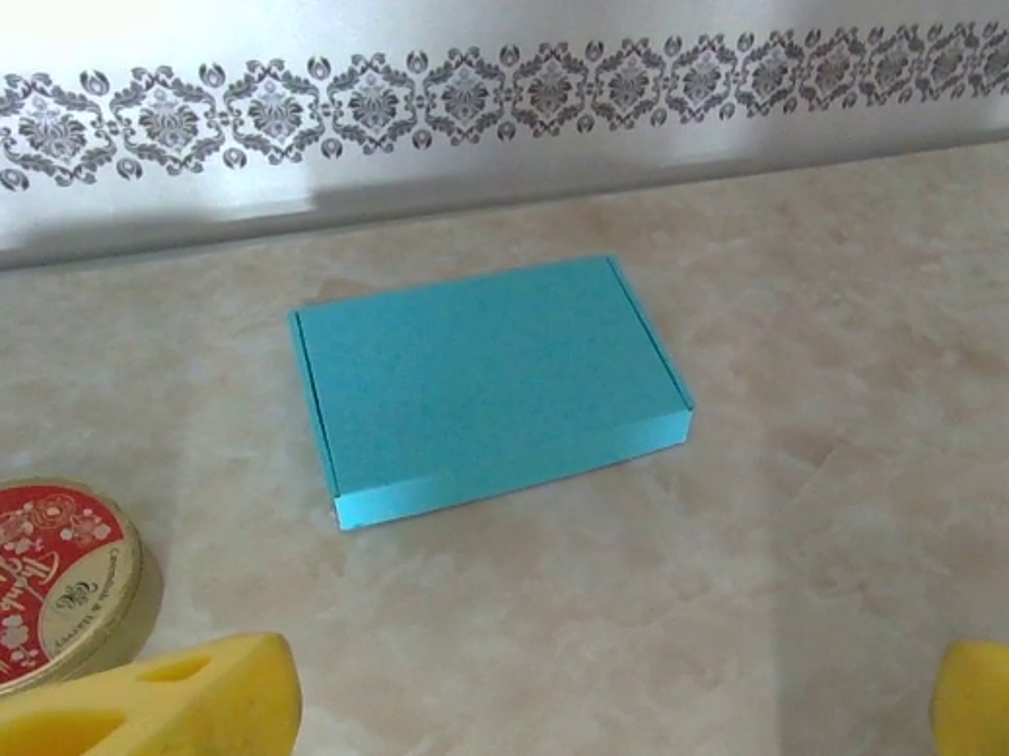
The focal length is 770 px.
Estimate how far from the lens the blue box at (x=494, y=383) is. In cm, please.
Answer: 41.9 centimeters
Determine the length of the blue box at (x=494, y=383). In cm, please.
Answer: 19.8 centimeters
